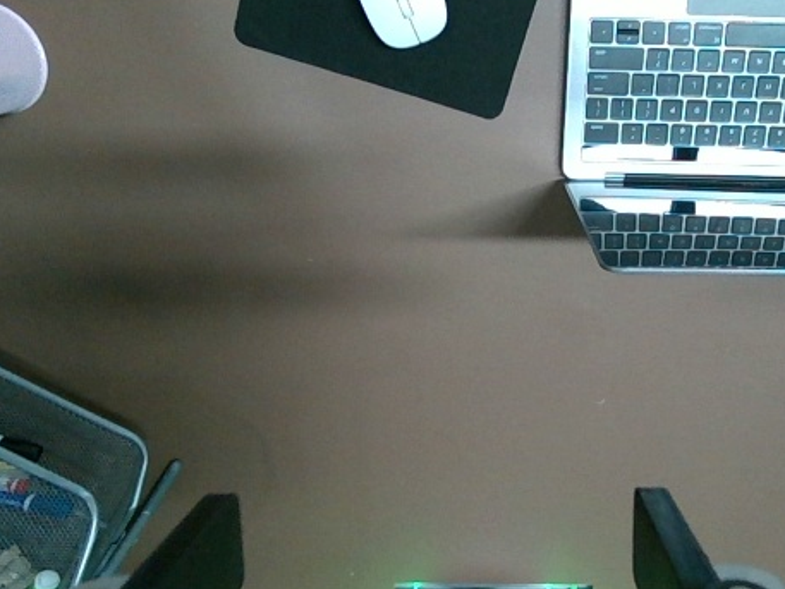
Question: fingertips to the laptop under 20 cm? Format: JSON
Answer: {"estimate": false}

